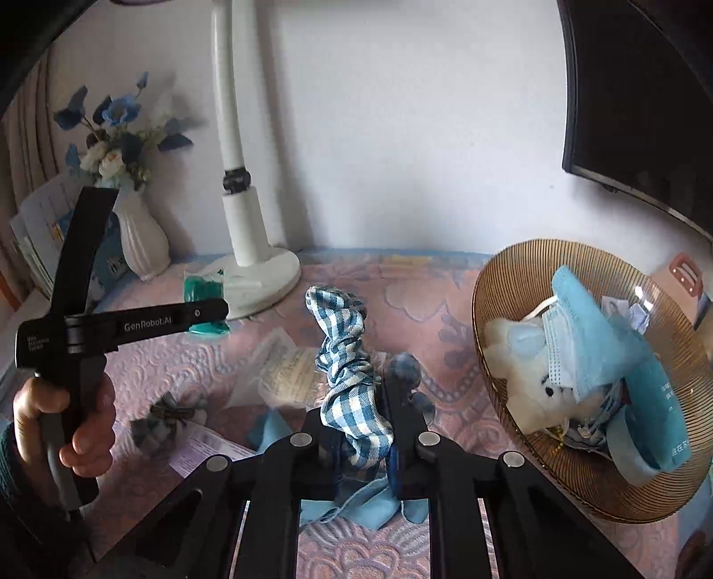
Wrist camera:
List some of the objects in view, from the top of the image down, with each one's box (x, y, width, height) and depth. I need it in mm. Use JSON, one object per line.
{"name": "white lamp stand", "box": [202, 0, 99, 319], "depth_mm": 323}
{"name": "blue artificial flower", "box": [157, 133, 36, 19], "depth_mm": 290}
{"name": "white ceramic vase", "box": [114, 187, 56, 94], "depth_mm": 367}
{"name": "white plush toy", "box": [483, 318, 121, 117], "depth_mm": 151}
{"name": "clear plastic packet", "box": [244, 327, 143, 82], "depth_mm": 183}
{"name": "light blue cloth", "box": [249, 410, 179, 120], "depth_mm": 124}

